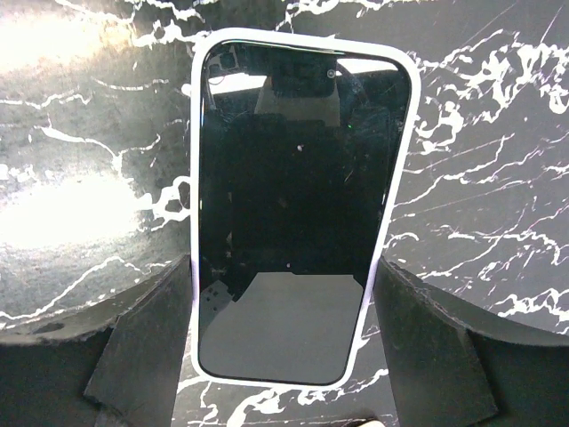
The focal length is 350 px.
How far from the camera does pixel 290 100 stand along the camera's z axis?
0.376 ft

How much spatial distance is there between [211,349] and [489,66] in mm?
278

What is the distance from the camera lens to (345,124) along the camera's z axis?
11.8cm

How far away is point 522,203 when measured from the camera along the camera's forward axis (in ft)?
1.00

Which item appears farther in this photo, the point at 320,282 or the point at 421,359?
the point at 320,282

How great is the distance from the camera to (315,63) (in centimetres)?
11.0

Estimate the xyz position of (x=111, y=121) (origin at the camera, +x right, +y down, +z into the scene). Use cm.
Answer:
(-9.9, -5.4, 19.4)

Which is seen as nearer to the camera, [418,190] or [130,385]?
[130,385]

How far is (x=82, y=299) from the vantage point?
20.9cm

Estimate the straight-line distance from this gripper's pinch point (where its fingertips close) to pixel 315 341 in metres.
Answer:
0.04

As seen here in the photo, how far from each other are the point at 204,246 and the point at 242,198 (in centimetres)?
2.5

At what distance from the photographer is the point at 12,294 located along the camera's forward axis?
0.20 metres

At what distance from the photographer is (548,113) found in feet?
0.96

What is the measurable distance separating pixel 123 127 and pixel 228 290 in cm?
11.9

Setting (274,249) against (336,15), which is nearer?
(274,249)

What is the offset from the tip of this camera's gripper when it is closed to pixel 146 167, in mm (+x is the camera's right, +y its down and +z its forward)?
(-82, -49, 55)

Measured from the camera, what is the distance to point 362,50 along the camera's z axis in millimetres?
109

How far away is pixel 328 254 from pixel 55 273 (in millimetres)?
166

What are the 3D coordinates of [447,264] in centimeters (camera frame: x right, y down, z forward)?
(13.4, 4.0, 29.2)

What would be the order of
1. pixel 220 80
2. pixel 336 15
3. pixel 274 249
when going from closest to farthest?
pixel 220 80
pixel 274 249
pixel 336 15

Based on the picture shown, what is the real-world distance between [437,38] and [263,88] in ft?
0.64

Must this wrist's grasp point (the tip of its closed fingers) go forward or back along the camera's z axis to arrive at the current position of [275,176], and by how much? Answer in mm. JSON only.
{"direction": "back", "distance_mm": 24}

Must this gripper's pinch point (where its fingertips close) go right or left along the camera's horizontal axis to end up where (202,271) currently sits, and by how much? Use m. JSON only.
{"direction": "left", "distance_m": 0.033}

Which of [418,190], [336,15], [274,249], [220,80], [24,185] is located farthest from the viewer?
[418,190]

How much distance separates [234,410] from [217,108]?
0.753 feet

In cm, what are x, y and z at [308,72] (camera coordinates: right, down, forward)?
(0.7, -4.6, 11.1)

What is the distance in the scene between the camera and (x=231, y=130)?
0.12m
